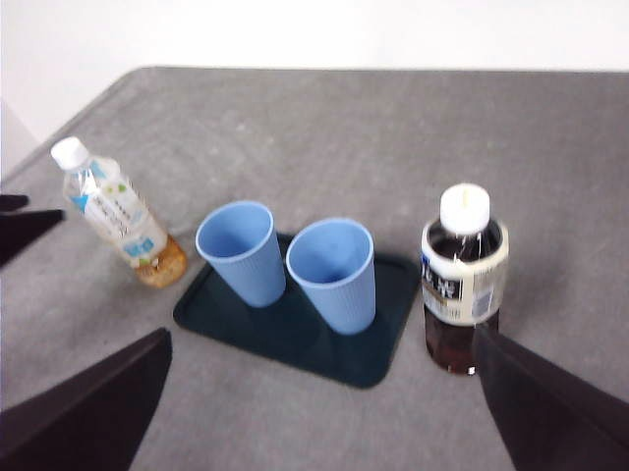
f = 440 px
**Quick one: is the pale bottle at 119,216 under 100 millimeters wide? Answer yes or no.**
yes

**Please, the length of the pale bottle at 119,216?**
206 millimeters

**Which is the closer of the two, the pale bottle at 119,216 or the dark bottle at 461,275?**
the dark bottle

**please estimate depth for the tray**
483 millimeters

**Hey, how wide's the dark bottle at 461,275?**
59 millimeters

